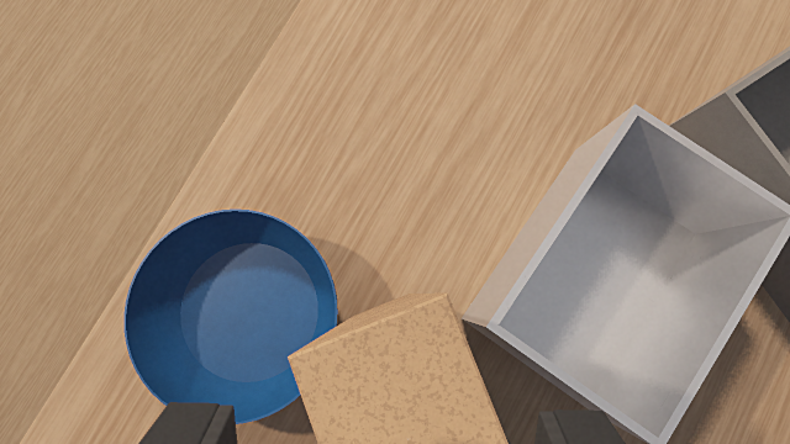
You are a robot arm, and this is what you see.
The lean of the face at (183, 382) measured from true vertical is 26 degrees.
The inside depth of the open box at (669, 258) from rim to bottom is 94 mm.
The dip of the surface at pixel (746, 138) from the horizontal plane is 90 degrees.
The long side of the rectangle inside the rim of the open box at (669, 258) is 155 mm.
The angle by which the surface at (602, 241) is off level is 0 degrees.
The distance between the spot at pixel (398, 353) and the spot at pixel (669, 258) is 336 mm.
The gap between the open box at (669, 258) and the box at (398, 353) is 31 mm.
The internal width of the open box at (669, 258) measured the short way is 108 mm.
